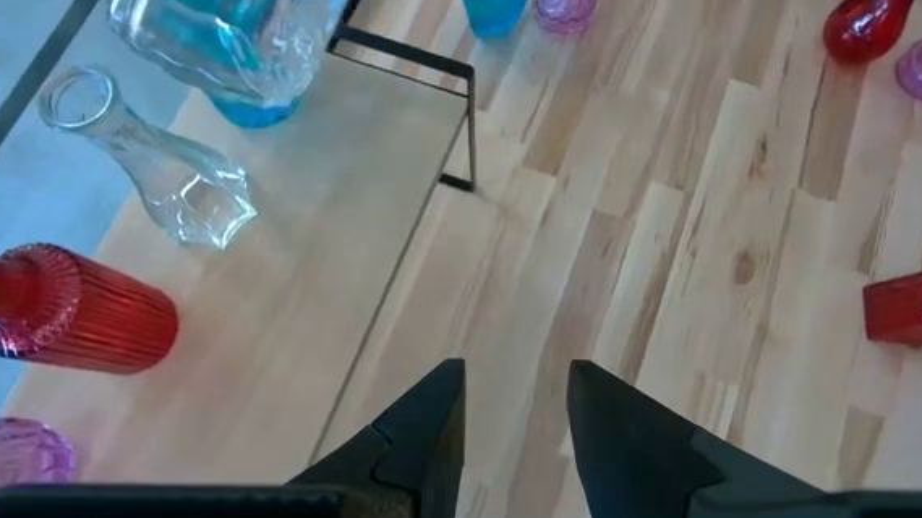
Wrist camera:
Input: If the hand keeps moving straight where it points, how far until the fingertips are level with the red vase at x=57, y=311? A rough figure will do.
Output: ~14 cm
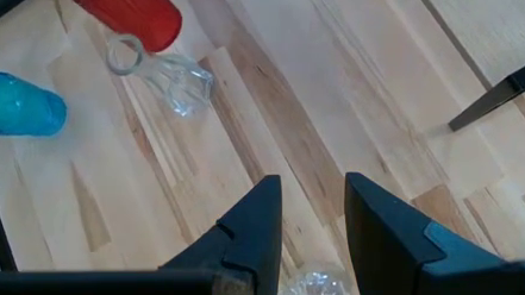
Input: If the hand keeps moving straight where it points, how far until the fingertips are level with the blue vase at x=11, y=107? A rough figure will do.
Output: ~30 cm
